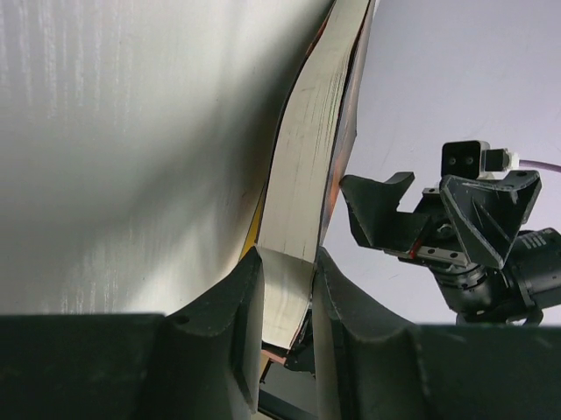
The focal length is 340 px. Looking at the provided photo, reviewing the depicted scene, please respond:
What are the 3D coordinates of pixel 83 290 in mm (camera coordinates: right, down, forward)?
(-56, 22, 94)

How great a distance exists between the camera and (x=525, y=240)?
0.334 m

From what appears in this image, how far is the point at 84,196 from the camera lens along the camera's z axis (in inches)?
3.10

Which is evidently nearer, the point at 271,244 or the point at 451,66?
the point at 271,244

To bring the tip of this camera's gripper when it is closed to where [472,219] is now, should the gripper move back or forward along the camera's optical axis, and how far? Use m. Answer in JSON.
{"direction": "forward", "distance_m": 0.096}

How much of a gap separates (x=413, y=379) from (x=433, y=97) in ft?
1.940

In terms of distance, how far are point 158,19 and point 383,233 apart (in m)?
0.295

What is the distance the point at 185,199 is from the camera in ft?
0.440

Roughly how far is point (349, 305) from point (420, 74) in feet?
1.797

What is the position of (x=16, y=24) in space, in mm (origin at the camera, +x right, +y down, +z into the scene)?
(-40, -27, 50)

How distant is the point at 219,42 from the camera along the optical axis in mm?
108

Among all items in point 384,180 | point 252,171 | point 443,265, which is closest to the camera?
point 252,171

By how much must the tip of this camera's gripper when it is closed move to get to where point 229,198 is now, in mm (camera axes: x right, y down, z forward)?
(-32, -26, 41)

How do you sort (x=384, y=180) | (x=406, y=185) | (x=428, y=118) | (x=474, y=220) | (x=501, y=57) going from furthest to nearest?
(x=384, y=180), (x=428, y=118), (x=501, y=57), (x=406, y=185), (x=474, y=220)

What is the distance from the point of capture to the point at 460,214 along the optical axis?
0.236 metres

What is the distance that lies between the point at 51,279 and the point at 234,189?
0.397ft

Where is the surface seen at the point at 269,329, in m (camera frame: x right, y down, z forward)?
(-0.007, 0.053, 0.152)

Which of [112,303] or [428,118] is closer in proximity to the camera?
[112,303]

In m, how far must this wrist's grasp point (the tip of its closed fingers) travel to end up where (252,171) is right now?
0.085

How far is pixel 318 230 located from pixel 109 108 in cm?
8.6

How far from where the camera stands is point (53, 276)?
0.262 feet

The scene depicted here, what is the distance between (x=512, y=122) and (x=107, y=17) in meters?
0.608

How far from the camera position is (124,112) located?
0.261 ft

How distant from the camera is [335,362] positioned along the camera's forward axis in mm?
68

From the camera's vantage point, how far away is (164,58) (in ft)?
0.280

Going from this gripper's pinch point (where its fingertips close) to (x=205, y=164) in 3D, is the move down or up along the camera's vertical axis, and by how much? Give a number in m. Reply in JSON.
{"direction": "up", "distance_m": 0.038}

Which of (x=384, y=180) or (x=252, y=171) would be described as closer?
(x=252, y=171)
